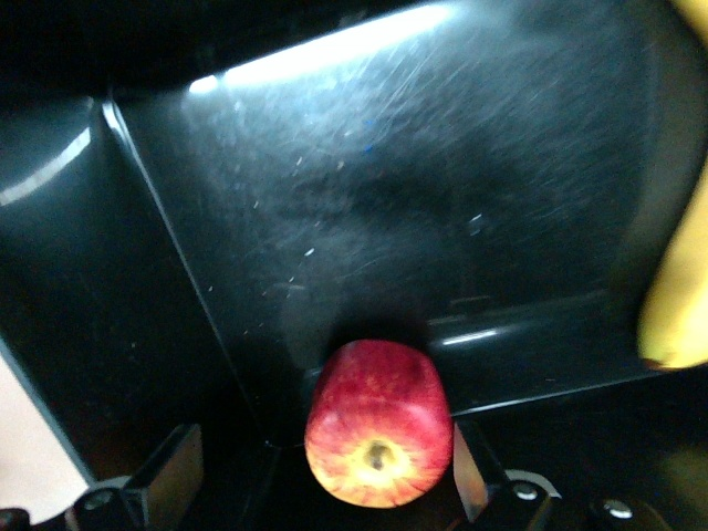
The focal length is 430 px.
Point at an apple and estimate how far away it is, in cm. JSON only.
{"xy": [378, 424], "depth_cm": 17.7}
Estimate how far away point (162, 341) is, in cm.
19.2
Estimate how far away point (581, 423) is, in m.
0.222
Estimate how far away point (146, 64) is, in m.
0.184
